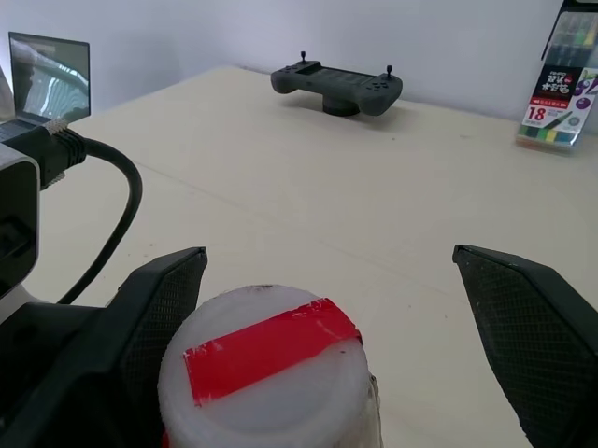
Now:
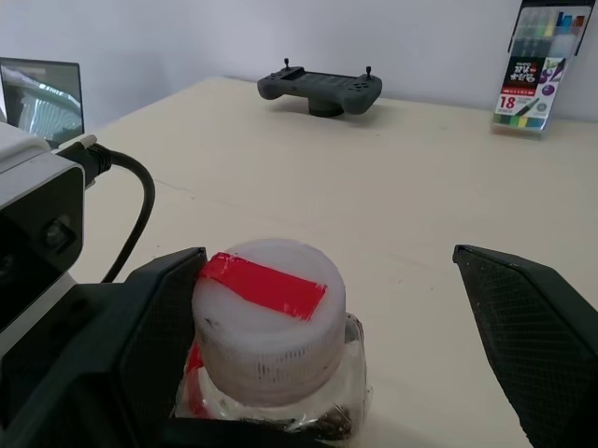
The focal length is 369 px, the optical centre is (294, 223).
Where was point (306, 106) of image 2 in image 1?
[320, 103]
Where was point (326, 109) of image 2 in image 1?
[341, 108]
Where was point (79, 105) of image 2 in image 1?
[88, 85]
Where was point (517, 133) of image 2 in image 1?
[544, 148]
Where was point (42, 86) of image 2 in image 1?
[53, 63]
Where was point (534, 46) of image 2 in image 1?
[572, 54]
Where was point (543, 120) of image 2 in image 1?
[574, 135]
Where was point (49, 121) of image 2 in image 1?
[58, 100]
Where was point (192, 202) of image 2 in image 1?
[191, 197]
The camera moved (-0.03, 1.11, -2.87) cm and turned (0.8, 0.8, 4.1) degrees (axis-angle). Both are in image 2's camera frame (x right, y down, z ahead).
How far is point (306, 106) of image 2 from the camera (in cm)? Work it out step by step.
Match in image 1: (320, 103)
Lens distortion: small
Without the rotation = (320, 103) rotated by (-0.8, -0.8, -4.1) degrees = (306, 107)
Parallax in y = 107 - 106 = 1 px, too small to triangulate
Depth: about 66.5 cm
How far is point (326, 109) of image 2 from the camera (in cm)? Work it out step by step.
Match in image 1: (341, 108)
Lens distortion: small
Without the rotation = (341, 108) rotated by (-0.8, -0.8, -4.1) degrees = (327, 111)
Parallax in y = 111 - 109 = 2 px, too small to triangulate
Depth: about 60.9 cm
